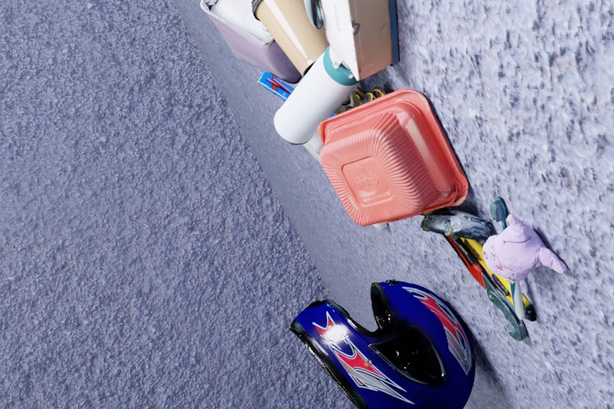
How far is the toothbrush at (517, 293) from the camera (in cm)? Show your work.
Opposite edges: (496, 196), (522, 320)
True size across the view: about 15.1 cm
Apparent size = sqrt((522 - 496)^2 + (320 - 196)^2) = 127 px
Focal length: about 690 px
Depth = focal length * true size / apparent size = 690 * 15.1 / 127 = 82.0 cm
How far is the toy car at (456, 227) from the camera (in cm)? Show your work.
Opposite edges: (422, 219), (493, 232)
True size across the view: about 9.3 cm
Apparent size = sqrt((493 - 422)^2 + (232 - 219)^2) = 72 px
Depth = focal length * true size / apparent size = 690 * 9.3 / 72 = 89.1 cm
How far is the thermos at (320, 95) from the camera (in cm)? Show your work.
Opposite edges: (344, 66), (280, 136)
True size across the view: about 13.3 cm
Apparent size = sqrt((344 - 280)^2 + (136 - 66)^2) = 95 px
Depth = focal length * true size / apparent size = 690 * 13.3 / 95 = 96.6 cm
